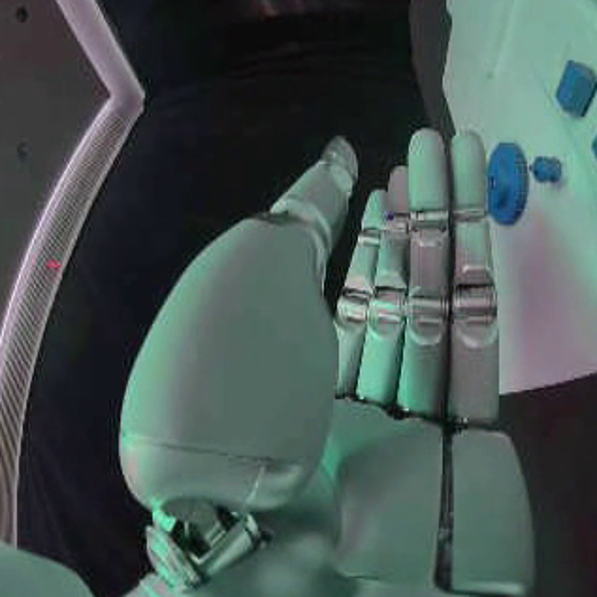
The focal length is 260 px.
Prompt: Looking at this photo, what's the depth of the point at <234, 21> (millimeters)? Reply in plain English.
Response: The point at <234, 21> lies at roughly 820 mm from the camera.

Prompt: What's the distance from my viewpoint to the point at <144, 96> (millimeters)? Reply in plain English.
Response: The point at <144, 96> appears at a camera distance of 1218 mm.

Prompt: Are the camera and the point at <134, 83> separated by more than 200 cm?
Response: No

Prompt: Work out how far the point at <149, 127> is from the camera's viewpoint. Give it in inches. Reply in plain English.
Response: Looking through the camera, the point at <149, 127> is about 43.8 in away.

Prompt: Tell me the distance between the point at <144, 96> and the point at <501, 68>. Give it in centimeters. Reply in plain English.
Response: The distance separating the point at <144, 96> and the point at <501, 68> is roughly 179.0 cm.

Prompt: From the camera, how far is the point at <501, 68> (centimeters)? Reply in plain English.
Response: The camera sees the point at <501, 68> at a depth of 14.2 cm.

